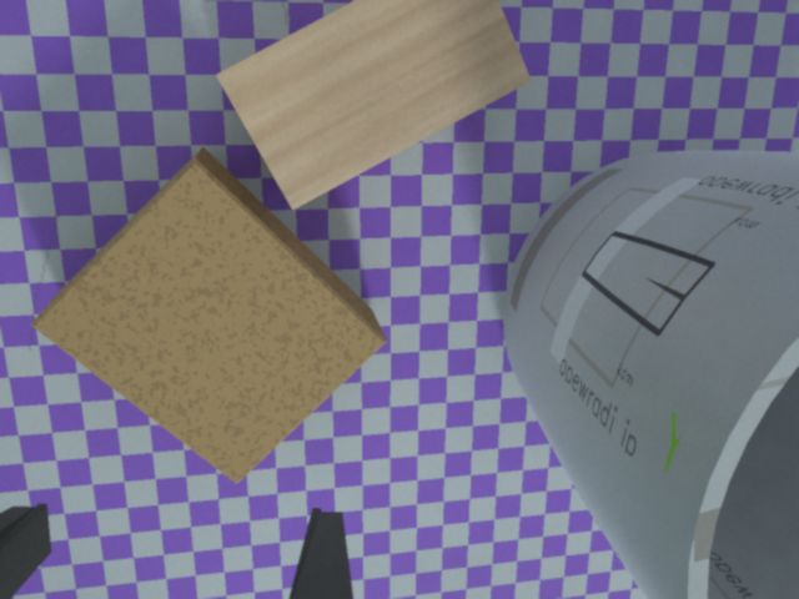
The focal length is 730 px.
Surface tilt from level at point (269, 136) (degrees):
0
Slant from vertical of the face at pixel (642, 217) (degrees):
4
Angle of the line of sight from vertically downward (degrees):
20
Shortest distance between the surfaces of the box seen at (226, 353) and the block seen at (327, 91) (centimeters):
0.7
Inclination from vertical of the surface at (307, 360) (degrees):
90
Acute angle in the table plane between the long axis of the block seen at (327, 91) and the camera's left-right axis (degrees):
27
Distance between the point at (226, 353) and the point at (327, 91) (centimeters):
6.4
